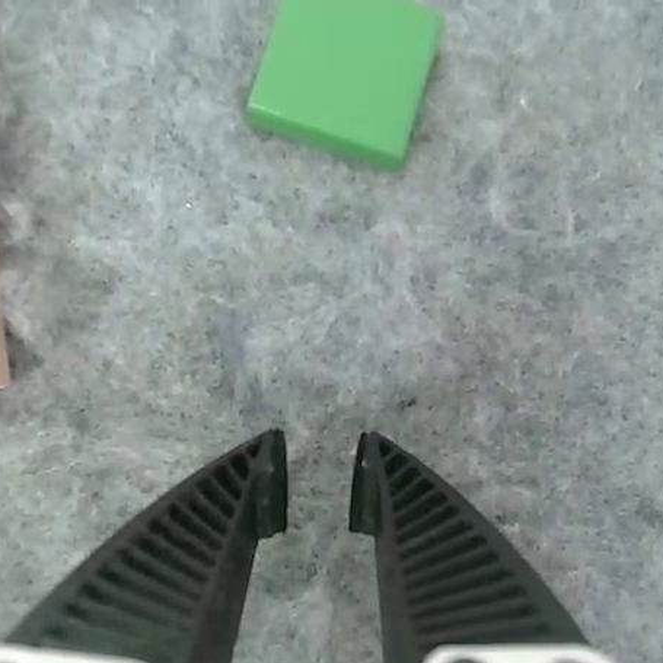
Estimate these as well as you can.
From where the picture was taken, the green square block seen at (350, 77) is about fourteen centimetres away.
